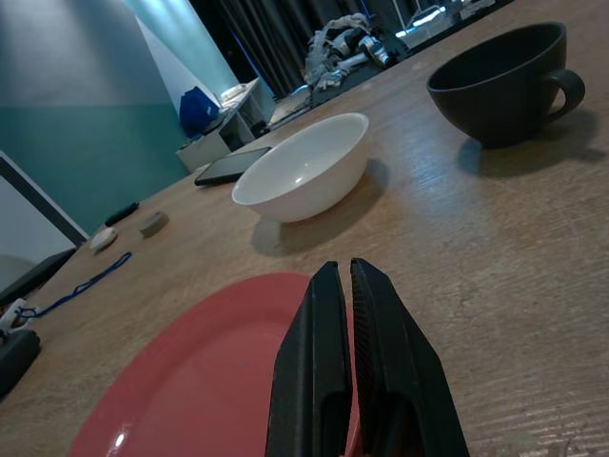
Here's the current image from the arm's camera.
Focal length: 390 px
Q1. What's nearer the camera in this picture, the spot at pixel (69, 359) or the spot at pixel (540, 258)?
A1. Going with the spot at pixel (540, 258).

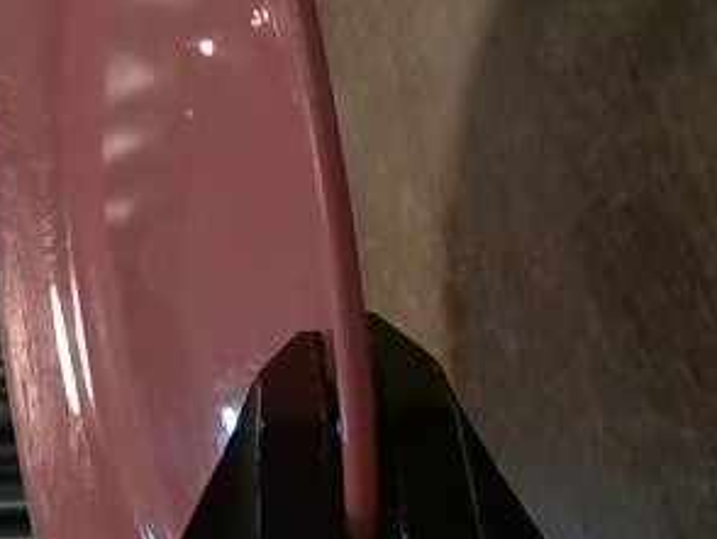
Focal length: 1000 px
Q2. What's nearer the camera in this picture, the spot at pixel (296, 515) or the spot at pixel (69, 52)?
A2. Going with the spot at pixel (296, 515).

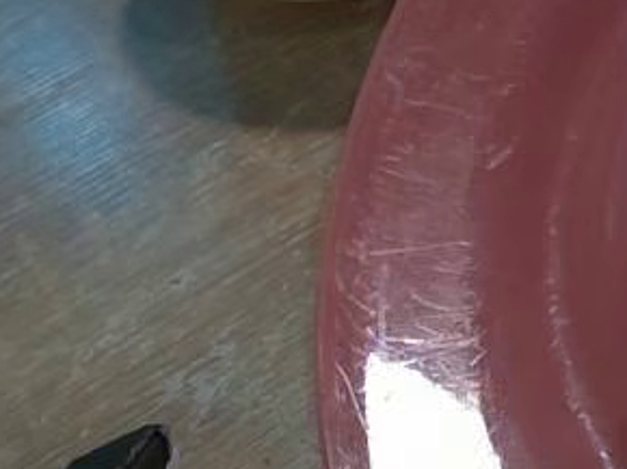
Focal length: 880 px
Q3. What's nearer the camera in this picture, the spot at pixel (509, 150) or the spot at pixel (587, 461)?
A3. Going with the spot at pixel (587, 461).

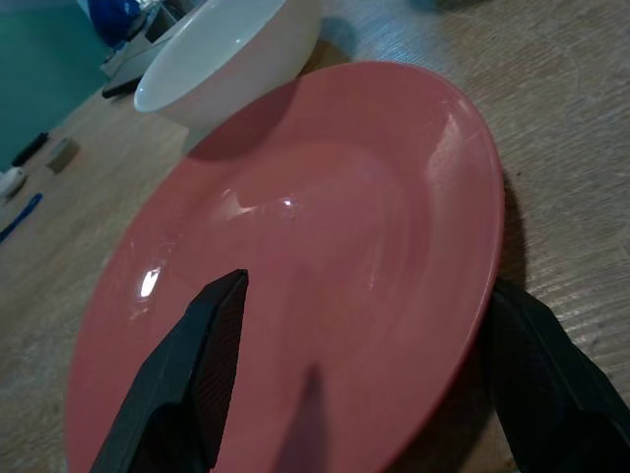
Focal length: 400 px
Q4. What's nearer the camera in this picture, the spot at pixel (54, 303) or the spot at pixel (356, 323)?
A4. Going with the spot at pixel (356, 323).

